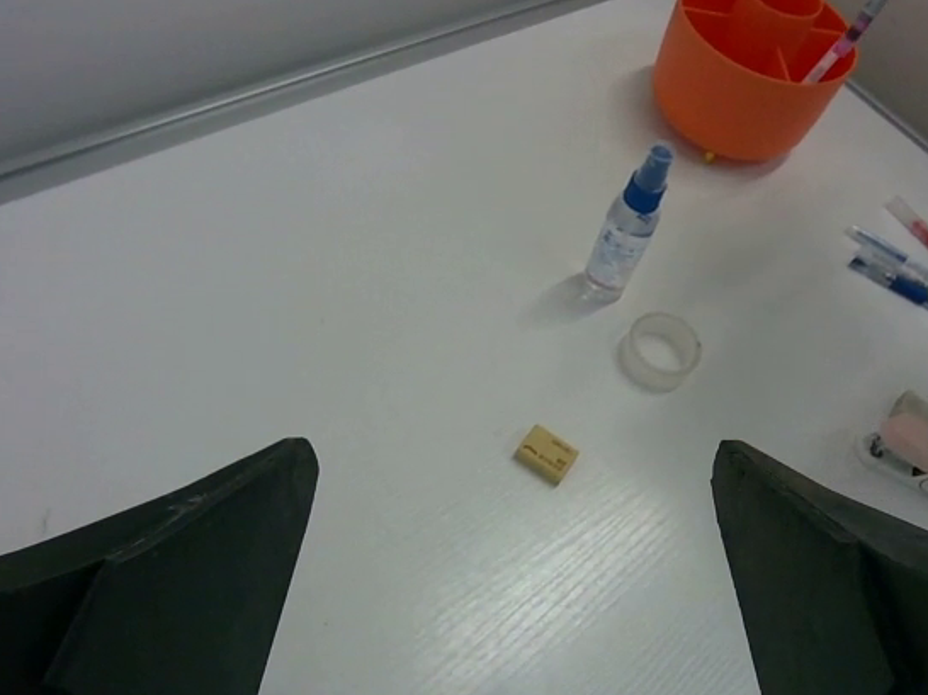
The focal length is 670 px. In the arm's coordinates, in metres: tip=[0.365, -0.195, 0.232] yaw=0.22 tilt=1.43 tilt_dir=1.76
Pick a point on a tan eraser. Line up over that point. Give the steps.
Tan eraser: pixel (544, 454)
Where the gripper would land: (450, 638)
Offset right in the picture: about 0.049 m
Offset up in the picture: about 0.103 m
Picture right, in the arm's axes = (cos(yaw), sin(yaw)) = (cos(0.22), sin(0.22)) = (0.976, 0.218)
Picture up, in the arm's axes = (-sin(yaw), cos(yaw)) = (-0.218, 0.976)
Move = offset right * picture right + offset up * picture up = 0.049 * (0.976, 0.218) + 0.103 * (-0.218, 0.976) = (0.025, 0.111) m
New position = tip + move = (0.365, -0.195) + (0.025, 0.111) = (0.390, -0.084) m
Distance to move = sqrt(0.025^2 + 0.111^2) = 0.114 m
Lined up before the move (within 0.02 m)? 0.114 >= 0.02, so no
